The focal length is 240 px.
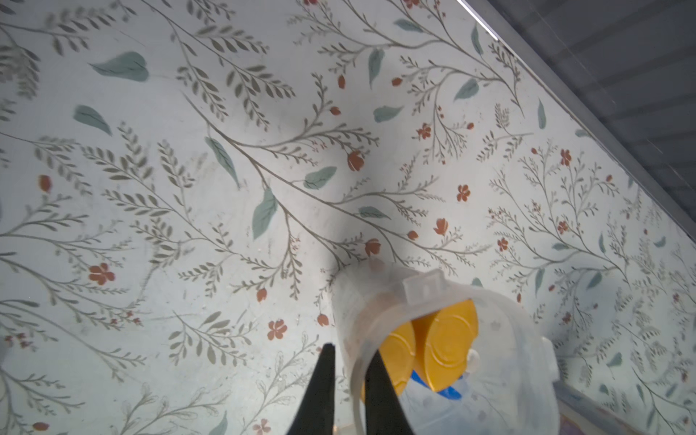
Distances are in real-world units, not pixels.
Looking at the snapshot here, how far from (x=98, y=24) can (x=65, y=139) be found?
0.07 m

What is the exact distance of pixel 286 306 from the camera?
205mm

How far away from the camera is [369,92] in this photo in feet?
0.70

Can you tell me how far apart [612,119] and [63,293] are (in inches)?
22.52

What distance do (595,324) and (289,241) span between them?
0.40m

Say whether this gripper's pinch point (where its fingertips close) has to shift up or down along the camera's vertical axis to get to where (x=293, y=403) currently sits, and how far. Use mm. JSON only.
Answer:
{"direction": "down", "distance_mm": 100}

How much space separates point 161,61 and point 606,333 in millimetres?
551

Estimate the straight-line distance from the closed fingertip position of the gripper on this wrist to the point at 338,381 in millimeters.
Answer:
153

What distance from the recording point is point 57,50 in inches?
6.14

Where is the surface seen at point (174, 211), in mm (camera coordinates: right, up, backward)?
(-126, 4, -179)

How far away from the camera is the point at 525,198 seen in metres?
0.27

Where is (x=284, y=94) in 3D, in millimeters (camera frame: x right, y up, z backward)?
(-50, 92, -194)

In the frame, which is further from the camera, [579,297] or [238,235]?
[579,297]

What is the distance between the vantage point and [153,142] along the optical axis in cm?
17.3

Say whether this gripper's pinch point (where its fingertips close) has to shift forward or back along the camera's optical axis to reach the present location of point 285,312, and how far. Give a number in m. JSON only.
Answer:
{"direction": "forward", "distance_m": 0.109}

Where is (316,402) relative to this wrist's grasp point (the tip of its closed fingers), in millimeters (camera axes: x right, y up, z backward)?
(-8, 3, 29)

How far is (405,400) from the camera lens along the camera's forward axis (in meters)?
0.11

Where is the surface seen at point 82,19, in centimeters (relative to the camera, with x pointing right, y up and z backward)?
(-17.2, 12.1, -15.8)

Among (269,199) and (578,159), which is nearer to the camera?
(269,199)

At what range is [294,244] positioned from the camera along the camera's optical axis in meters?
0.20

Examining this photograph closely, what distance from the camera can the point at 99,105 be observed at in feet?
0.54

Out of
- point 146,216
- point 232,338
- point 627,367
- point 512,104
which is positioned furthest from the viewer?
point 627,367

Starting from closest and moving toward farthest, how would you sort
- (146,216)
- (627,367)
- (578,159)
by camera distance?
(146,216) < (578,159) < (627,367)

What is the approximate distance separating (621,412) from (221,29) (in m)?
0.63

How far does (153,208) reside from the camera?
0.17 meters

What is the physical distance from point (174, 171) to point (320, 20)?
0.16m

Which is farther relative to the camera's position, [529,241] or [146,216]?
[529,241]
